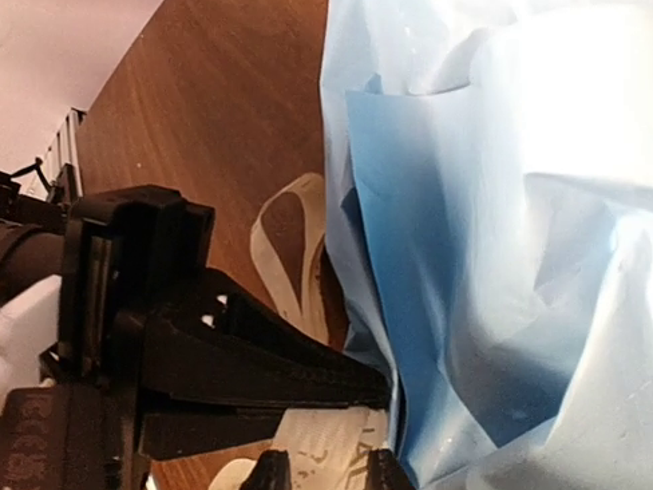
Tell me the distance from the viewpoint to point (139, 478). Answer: 5.1 inches.
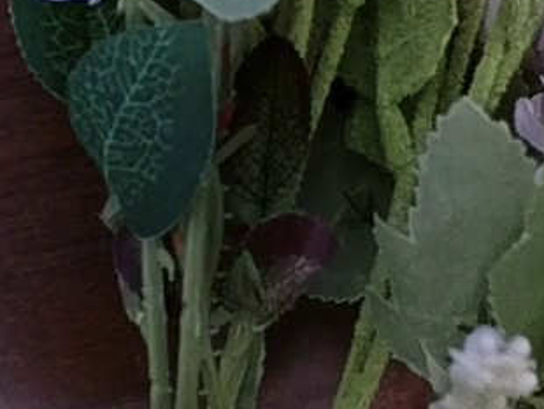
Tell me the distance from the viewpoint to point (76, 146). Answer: 4.9 inches.
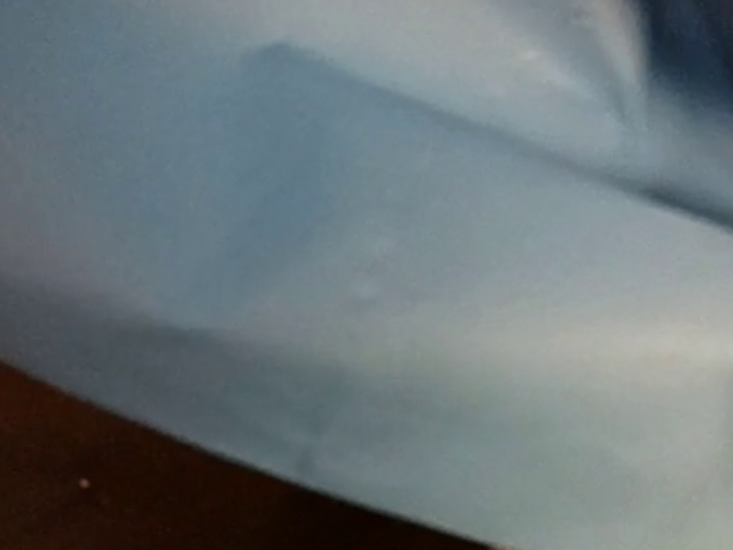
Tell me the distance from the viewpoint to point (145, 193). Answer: 1.4 inches.
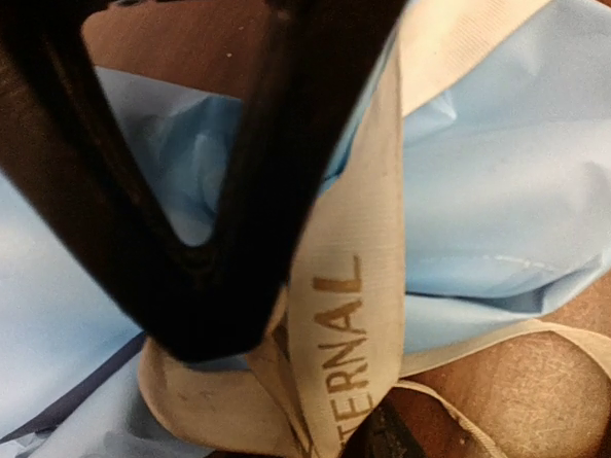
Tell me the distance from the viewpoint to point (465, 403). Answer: 3.7 inches.
